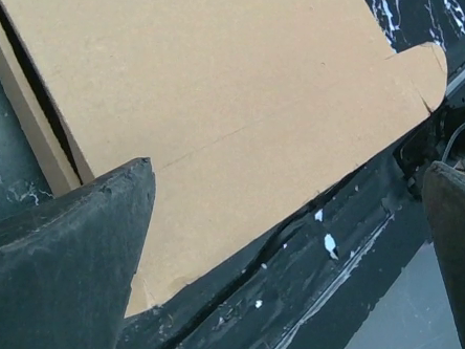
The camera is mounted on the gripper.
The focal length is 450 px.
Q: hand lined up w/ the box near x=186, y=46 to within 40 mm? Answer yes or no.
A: no
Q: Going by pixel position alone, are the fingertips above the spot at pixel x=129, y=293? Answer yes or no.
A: yes
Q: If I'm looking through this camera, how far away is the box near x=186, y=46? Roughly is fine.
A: 277 mm
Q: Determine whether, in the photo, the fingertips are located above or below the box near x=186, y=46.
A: below
